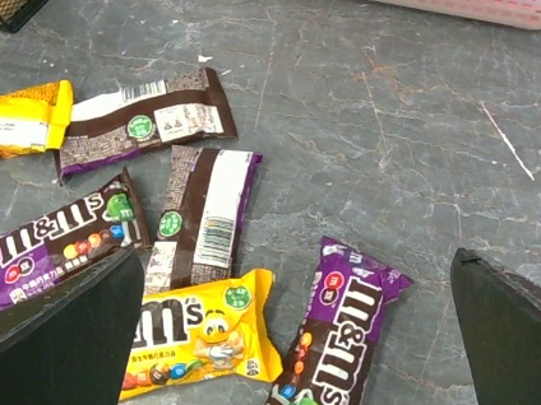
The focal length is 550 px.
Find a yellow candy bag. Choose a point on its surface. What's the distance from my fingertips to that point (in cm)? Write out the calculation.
Where the fingertips would meet: at (295, 261), depth ≈ 15.0 cm
Yellow candy bag: at (200, 336), depth ≈ 30.8 cm
Forward = object depth − fingertip depth = 30.8 − 15.0 = 15.8 cm
Right of the fingertips ≈ -5.4 cm
Down from the fingertips ≈ 6.0 cm
Straight-line distance = √(forward² + right² + down²) = √(15.8² + (-5.4)² + 6.0²) = 17.7 cm
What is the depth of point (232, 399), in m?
0.316
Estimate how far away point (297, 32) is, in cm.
43.0
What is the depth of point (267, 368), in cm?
30.7
